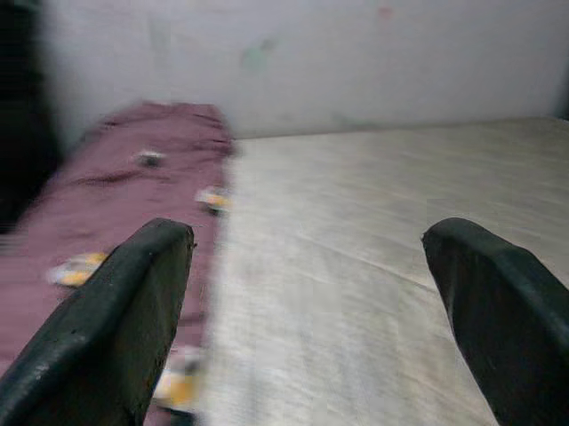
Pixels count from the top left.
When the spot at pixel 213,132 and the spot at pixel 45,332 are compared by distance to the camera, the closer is the spot at pixel 45,332.
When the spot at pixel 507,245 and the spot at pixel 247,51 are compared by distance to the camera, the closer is the spot at pixel 507,245.
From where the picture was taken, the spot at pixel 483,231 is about 8.9 centimeters away.
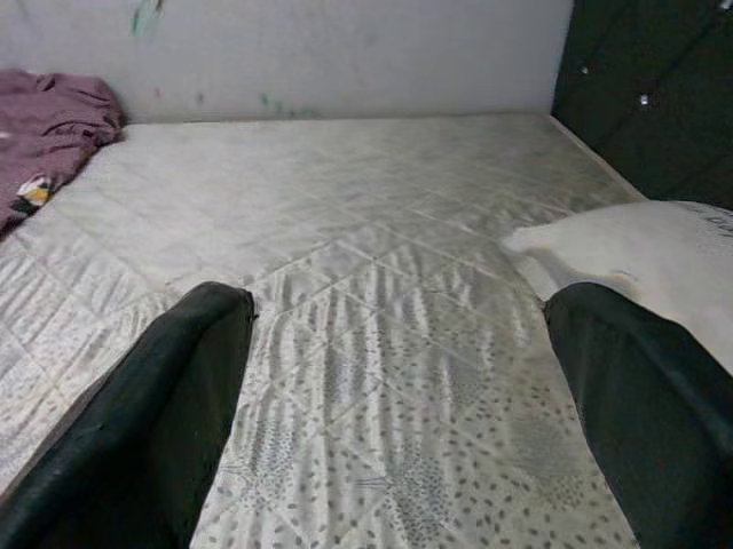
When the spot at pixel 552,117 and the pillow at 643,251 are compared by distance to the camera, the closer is the pillow at 643,251.
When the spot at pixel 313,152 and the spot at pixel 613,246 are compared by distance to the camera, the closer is the spot at pixel 613,246.
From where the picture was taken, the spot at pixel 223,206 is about 94.1 centimeters away.
